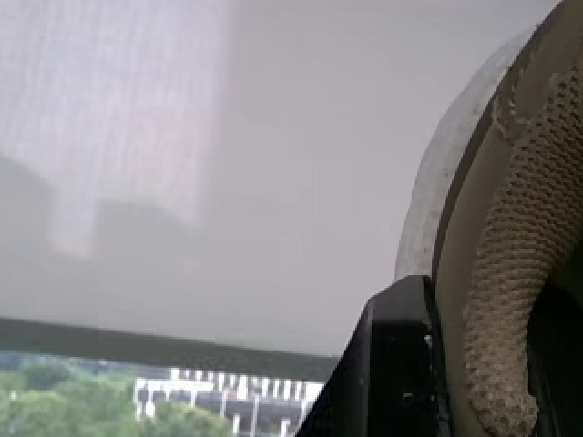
Please report the distance between the lens and point (427,297).
(a) 18.4 centimetres
(b) 7.9 centimetres
(c) 28.0 centimetres
(d) 12.0 centimetres

(b)

What is the depth value of point (39,153)?
(a) 37.7 centimetres
(b) 75.3 centimetres

(b)

point (481,235) vs point (112,215), which is further away
(a) point (481,235)
(b) point (112,215)

(b)

Is point (534,357) in front of point (64,172), as seen from the camera?
(a) Yes
(b) No

(a)

What depth does the camera see point (235,26) at?
(a) 79.5 centimetres
(b) 118.9 centimetres

(a)

Find the distance between point (427,297) and point (534,357).

1.4 centimetres

